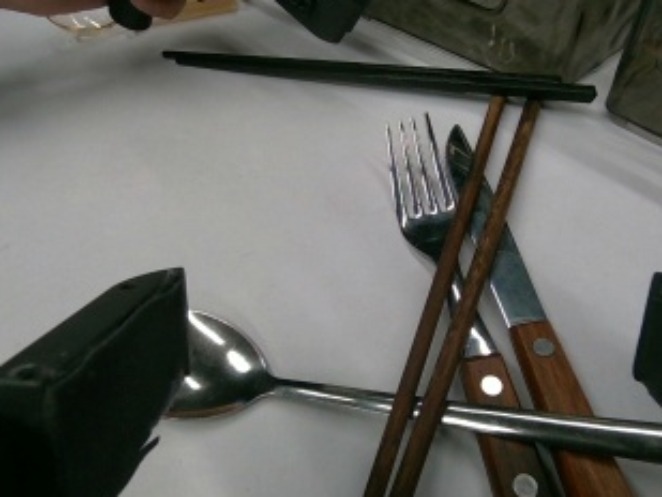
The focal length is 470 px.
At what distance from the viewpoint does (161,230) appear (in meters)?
0.206

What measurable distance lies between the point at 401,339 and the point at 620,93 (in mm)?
142

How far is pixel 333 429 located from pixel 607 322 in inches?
3.64

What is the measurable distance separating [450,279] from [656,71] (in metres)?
0.117

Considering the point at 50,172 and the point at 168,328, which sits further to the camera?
the point at 50,172

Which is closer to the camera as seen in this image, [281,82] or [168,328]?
[168,328]

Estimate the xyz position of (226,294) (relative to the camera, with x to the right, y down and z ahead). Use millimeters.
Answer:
(-39, 17, 177)

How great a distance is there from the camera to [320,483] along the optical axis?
129 millimetres

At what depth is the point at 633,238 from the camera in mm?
160

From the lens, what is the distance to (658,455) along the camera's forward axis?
10.5 cm

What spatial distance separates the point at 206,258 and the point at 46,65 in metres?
0.236

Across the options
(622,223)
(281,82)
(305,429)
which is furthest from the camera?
(281,82)

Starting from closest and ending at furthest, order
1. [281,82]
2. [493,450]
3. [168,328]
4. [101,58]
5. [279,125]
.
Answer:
[168,328] < [493,450] < [279,125] < [281,82] < [101,58]

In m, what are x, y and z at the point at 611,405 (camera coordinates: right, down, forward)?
(0.080, 0.045, 0.127)

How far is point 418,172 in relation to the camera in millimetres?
199

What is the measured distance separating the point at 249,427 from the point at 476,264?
8.9cm

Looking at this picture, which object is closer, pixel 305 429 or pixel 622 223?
pixel 305 429

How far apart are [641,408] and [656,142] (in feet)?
0.391

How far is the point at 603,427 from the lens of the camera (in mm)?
111

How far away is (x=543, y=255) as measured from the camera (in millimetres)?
163

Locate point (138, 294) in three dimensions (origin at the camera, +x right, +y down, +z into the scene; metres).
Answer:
(-0.030, 0.007, 0.076)

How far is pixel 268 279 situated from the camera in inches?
7.00

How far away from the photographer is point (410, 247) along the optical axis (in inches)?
6.89
